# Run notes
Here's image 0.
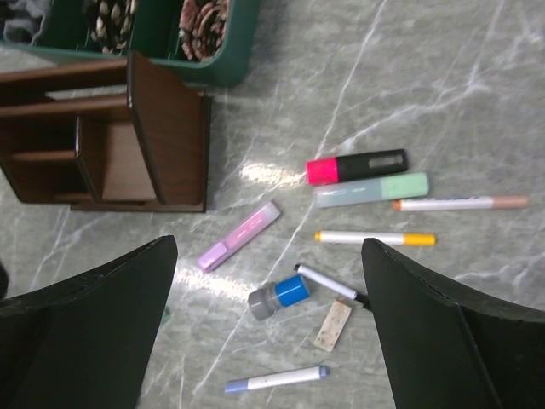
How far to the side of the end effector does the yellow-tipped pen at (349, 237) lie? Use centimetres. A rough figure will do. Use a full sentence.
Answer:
Centering the tool tip on the yellow-tipped pen at (349, 237) calls for a sideways translation of 8 centimetres to the right.
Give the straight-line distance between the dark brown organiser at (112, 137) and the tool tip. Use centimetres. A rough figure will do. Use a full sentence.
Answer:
Measured from the fingertips, the dark brown organiser at (112, 137) is 27 centimetres away.
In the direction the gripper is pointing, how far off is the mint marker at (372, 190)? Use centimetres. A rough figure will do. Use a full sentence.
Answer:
Along the tool axis, the mint marker at (372, 190) sits beyond the tool tip by 15 centimetres.
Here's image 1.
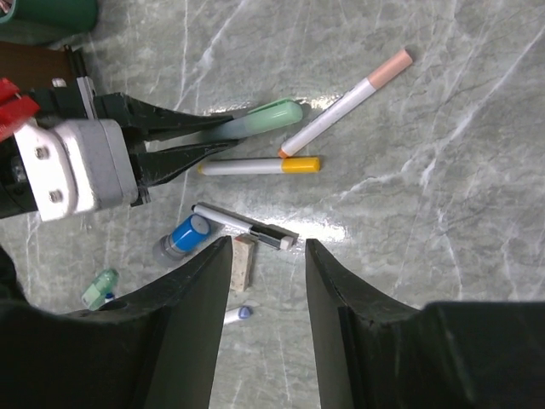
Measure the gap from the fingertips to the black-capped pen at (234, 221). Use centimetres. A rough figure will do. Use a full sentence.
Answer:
Measured at the fingertips, my distance to the black-capped pen at (234, 221) is 18 centimetres.
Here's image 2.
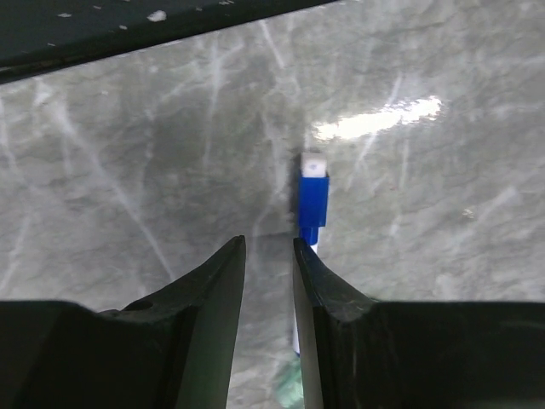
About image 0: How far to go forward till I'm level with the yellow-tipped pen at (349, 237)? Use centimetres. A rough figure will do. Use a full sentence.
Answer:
Along the gripper's pointing direction, the yellow-tipped pen at (349, 237) lies ahead of the fingertips by 12 centimetres.
